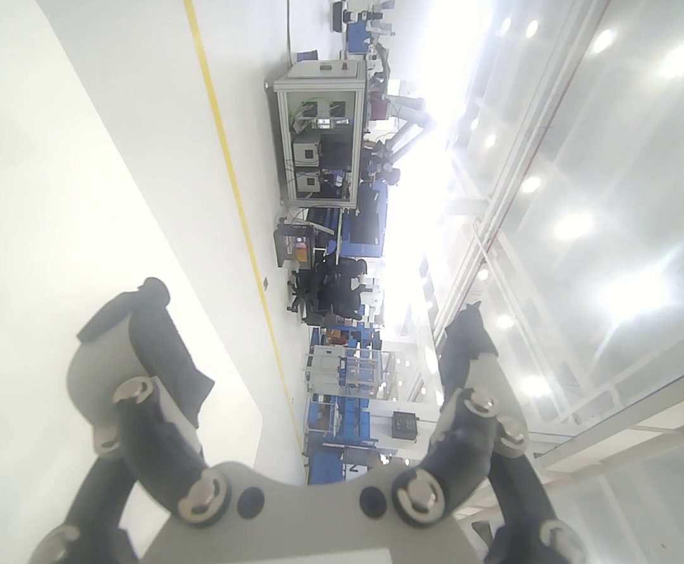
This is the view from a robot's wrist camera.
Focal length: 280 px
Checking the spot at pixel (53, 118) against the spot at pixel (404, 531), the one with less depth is the spot at pixel (404, 531).
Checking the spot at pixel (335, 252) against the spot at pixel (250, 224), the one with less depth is the spot at pixel (250, 224).
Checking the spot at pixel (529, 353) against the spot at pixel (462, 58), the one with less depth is the spot at pixel (529, 353).
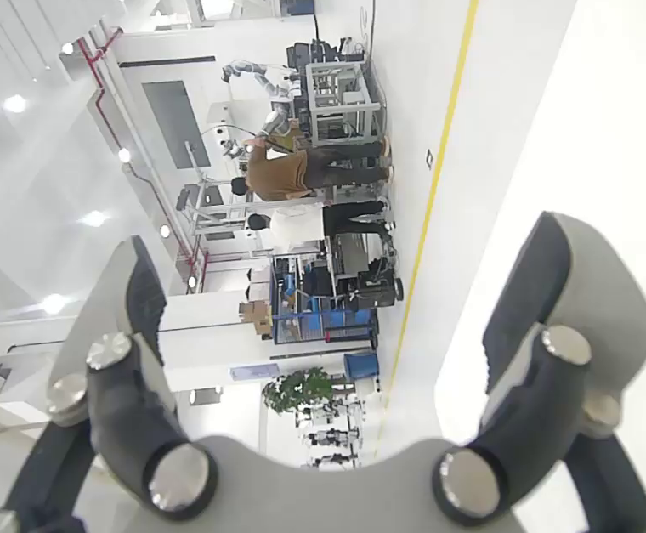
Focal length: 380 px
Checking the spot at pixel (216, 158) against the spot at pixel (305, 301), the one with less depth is the spot at pixel (305, 301).
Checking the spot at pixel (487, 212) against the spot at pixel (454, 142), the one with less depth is the spot at pixel (487, 212).
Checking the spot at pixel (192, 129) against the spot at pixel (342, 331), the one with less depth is the spot at pixel (342, 331).
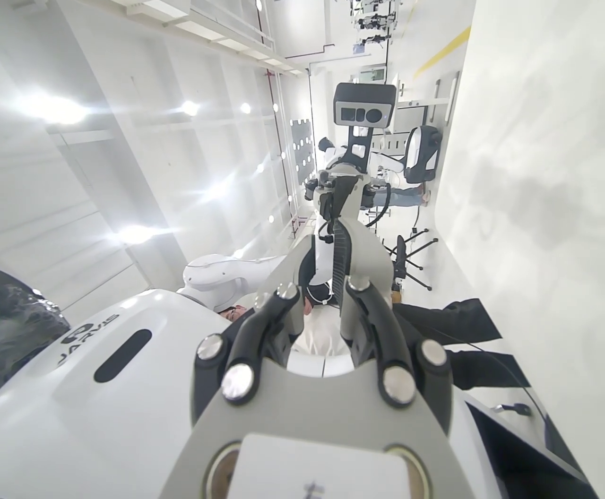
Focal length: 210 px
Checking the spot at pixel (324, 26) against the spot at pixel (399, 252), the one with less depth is the spot at pixel (399, 252).
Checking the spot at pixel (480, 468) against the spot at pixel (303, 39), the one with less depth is the spot at pixel (480, 468).
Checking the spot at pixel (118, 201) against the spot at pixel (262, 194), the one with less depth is the spot at pixel (118, 201).
